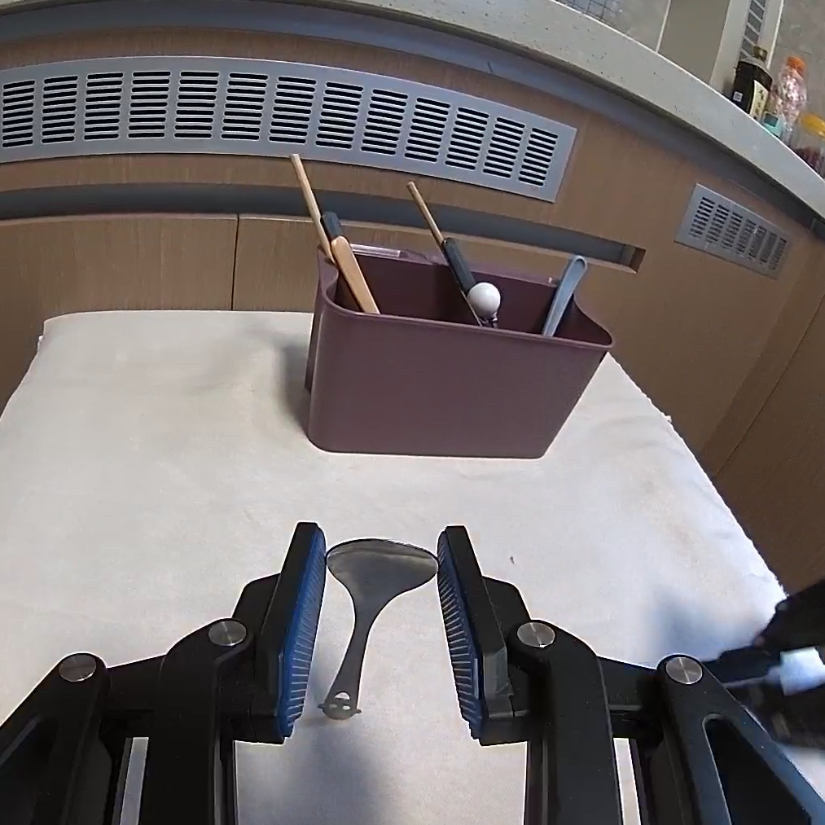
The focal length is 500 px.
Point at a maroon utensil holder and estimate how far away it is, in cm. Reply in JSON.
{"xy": [414, 378], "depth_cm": 28.7}
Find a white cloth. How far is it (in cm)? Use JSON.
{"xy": [152, 473], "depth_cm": 27.4}
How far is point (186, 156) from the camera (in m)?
0.338
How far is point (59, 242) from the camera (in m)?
0.345
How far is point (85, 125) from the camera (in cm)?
29.4
